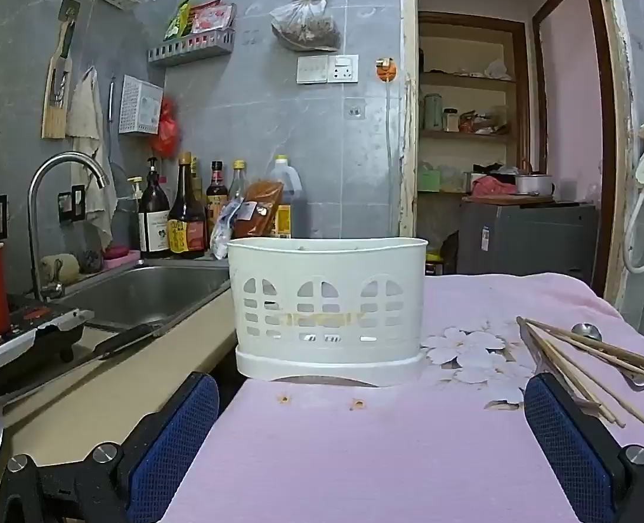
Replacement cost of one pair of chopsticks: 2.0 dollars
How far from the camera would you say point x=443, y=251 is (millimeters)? 1922 mm.
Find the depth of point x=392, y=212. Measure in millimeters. 971 mm.
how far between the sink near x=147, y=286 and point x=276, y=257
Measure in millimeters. 636 mm.
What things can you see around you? White plastic basket, chopsticks, spoon, sink, faucet, bottles, pink tablecloth, wall outlet, shelves
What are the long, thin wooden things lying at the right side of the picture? Chopsticks
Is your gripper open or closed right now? Open
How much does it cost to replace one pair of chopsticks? Replacing one pair of chopsticks costs 2.0 dollars.
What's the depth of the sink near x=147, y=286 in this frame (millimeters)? 810 mm.
